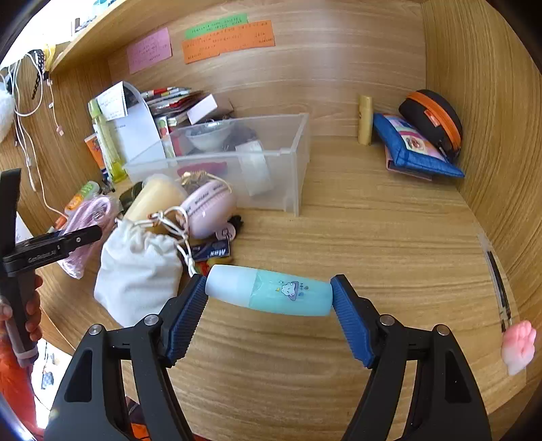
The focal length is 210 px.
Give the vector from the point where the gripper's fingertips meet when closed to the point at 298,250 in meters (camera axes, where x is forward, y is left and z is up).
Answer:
(0.065, -0.028, 0.013)

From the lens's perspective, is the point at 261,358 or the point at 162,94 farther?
the point at 162,94

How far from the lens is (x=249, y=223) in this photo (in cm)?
23.2

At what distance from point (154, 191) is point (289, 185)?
14.5cm

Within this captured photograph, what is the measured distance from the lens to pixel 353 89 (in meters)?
0.332

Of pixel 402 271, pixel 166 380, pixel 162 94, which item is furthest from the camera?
pixel 162 94

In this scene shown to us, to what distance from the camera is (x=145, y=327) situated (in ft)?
0.211

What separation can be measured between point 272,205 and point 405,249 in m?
0.153

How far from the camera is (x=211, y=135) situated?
0.359m

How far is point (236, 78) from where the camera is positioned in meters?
0.364

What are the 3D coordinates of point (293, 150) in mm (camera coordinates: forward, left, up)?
(180, -23, 67)

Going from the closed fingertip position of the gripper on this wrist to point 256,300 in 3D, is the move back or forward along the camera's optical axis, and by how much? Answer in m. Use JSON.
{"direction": "back", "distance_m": 0.025}

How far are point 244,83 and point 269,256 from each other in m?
0.377

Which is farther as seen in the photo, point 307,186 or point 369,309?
point 307,186

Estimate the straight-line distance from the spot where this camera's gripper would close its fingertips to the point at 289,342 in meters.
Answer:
0.048

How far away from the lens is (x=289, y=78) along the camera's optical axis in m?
0.347

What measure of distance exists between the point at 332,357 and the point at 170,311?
0.108 m

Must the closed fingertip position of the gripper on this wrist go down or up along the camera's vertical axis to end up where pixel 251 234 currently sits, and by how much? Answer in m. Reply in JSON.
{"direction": "up", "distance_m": 0.027}

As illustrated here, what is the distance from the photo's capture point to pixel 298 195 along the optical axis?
21.3 cm

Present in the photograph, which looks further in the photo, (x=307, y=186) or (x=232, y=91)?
(x=232, y=91)

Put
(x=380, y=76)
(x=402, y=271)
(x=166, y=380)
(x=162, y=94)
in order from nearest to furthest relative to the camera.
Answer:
(x=166, y=380)
(x=402, y=271)
(x=380, y=76)
(x=162, y=94)

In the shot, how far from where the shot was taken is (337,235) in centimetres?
20.2

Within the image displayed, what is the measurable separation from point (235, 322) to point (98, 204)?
241mm

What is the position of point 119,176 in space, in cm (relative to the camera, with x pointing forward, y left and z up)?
(39.6, 35.3, 11.5)

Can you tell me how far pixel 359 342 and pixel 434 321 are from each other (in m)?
0.115

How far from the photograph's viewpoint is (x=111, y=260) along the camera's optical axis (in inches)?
5.80

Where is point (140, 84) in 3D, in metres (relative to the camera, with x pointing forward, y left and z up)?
(0.380, 0.335, 0.371)
